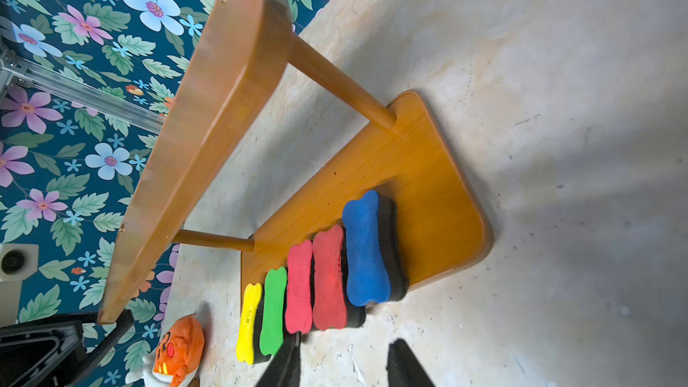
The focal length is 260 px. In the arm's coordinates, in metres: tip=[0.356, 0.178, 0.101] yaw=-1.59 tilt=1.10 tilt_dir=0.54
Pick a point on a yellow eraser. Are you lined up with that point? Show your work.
Yellow eraser: pixel (253, 291)
Going straight down, the gripper lands at: (446, 342)
Gap right in the image ≈ -0.186 m
Gap up in the image ≈ 0.036 m
Image right, in the arm's axes = (cos(yaw), sin(yaw)) = (cos(-1.59), sin(-1.59)) = (-0.019, -1.000)
Image up, in the arm's axes = (-sin(yaw), cos(yaw)) = (1.000, -0.019)
Move = gap right * image right + gap up * image up = -0.186 * (-0.019, -1.000) + 0.036 * (1.000, -0.019) = (0.040, 0.185) m
Target = tip + move = (0.356, 0.178) + (0.040, 0.185) = (0.396, 0.363) m
Length of the move = sqrt(0.040^2 + 0.185^2) = 0.189 m
Lined up (within 0.02 m)? 0.189 >= 0.02, so no
